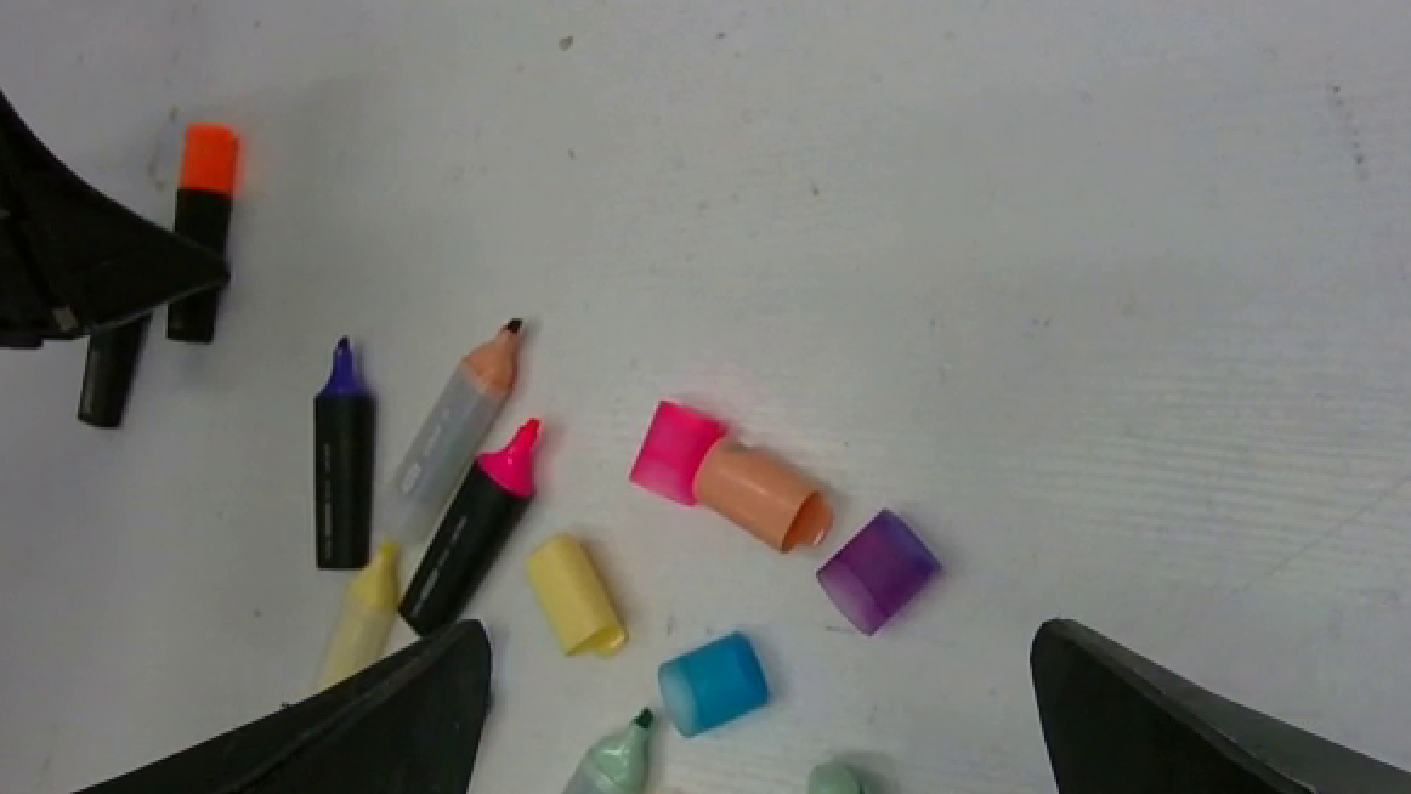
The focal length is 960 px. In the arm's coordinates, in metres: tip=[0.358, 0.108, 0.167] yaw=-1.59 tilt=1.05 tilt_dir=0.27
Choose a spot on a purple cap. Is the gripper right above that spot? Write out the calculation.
Purple cap: pixel (885, 566)
Where the gripper would land: (993, 591)
Offset right in the picture ≈ -0.027 m
Offset up in the picture ≈ 0.007 m
Picture right, in the arm's axes = (cos(yaw), sin(yaw)) = (cos(-1.59), sin(-1.59)) = (-0.019, -1.000)
Picture up, in the arm's axes = (-sin(yaw), cos(yaw)) = (1.000, -0.019)
Move = offset right * picture right + offset up * picture up = -0.027 * (-0.019, -1.000) + 0.007 * (1.000, -0.019) = (0.008, 0.027) m
Target = tip + move = (0.358, 0.108) + (0.008, 0.027) = (0.366, 0.135) m
Distance to move = sqrt(0.008^2 + 0.027^2) = 0.028 m
Lined up (within 0.02 m)? 0.028 >= 0.02, so no
